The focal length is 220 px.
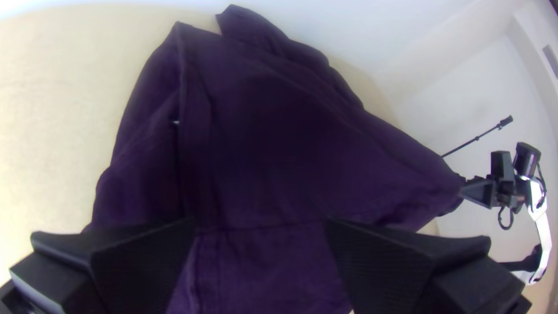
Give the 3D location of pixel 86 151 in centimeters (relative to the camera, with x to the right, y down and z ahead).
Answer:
(-14.1, -0.6, 11.9)

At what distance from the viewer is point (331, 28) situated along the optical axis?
60.0 cm

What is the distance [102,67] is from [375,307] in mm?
261

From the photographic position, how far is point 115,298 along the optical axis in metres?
0.039

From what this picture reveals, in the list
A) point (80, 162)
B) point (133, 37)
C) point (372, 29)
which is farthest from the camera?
point (372, 29)

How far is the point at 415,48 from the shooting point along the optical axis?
0.903m

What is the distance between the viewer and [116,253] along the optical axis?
0.043m

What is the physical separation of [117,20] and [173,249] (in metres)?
0.269

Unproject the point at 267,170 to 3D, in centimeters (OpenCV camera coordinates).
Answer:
(-1.0, 1.2, 19.1)

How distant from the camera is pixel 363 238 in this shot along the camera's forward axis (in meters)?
0.075

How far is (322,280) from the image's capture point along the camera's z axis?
0.187 m

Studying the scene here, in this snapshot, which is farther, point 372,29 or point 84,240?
point 372,29

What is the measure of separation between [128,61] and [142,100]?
0.073m

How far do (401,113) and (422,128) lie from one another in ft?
0.774

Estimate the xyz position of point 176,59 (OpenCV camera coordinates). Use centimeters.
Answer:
(-8.6, -8.5, 16.3)

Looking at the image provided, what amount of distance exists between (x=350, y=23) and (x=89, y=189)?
0.759 meters

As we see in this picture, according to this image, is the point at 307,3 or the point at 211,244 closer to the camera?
the point at 211,244

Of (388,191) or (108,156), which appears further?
(388,191)

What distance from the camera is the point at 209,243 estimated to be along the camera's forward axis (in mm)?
146

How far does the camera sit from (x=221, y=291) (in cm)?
13.7

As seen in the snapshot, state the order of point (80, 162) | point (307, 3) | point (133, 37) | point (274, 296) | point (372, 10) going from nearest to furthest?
point (80, 162) < point (274, 296) < point (133, 37) < point (307, 3) < point (372, 10)

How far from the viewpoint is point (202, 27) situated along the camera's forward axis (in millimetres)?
261

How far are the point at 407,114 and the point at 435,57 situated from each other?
2.445ft
